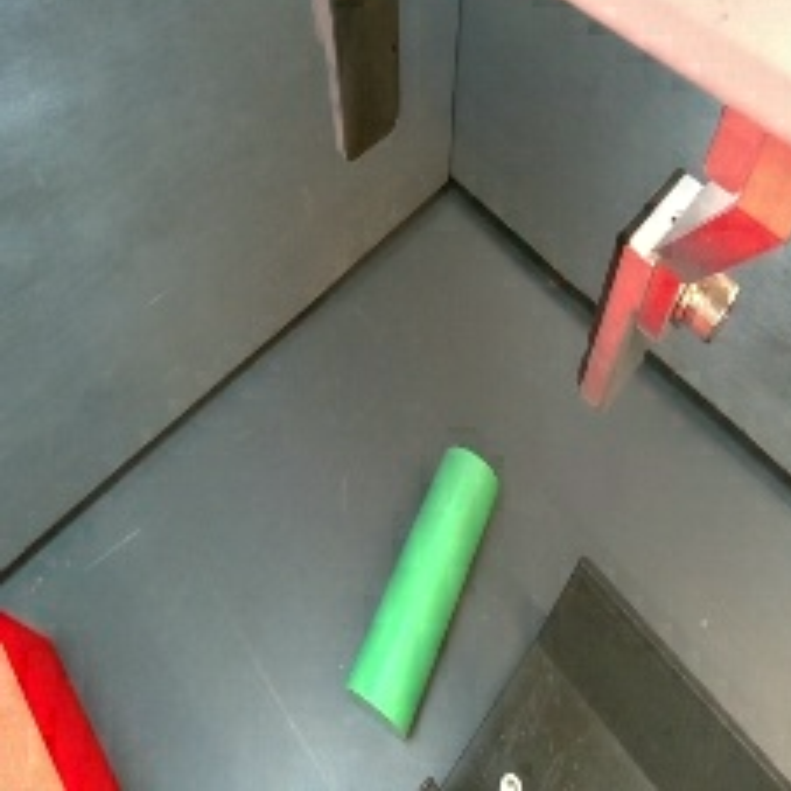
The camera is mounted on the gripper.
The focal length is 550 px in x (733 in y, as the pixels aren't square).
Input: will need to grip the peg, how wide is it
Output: About 0.033 meters across.
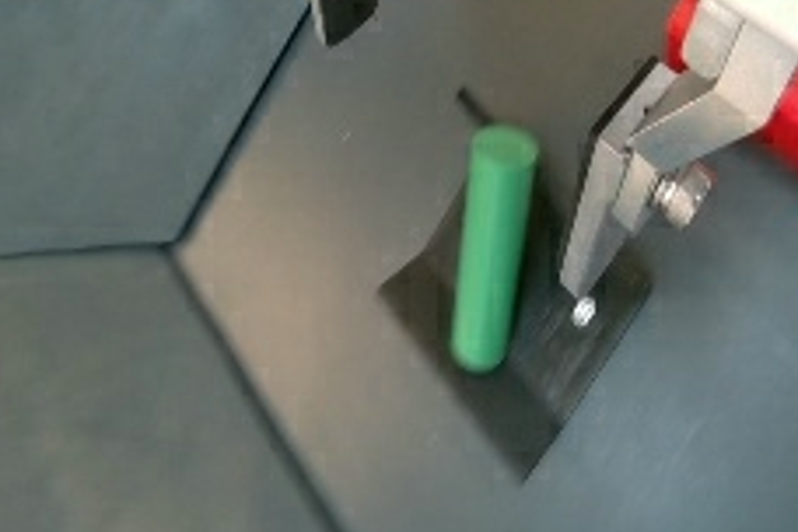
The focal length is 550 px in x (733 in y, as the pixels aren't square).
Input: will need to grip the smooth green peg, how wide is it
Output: About 0.033 meters across.
